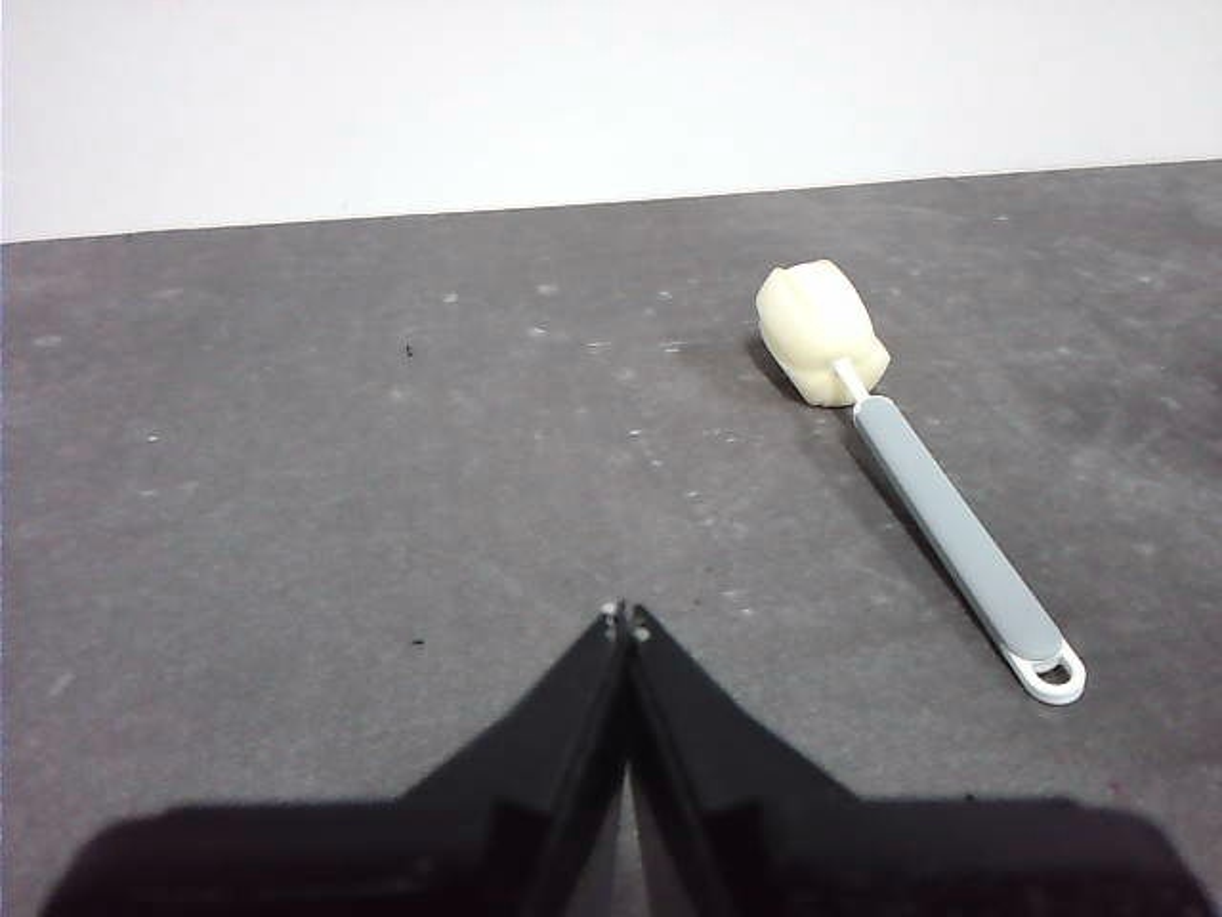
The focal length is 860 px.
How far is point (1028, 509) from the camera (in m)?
0.372
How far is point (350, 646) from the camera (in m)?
0.303
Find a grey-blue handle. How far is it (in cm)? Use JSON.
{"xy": [1007, 606], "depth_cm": 29.6}
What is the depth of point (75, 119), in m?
0.654
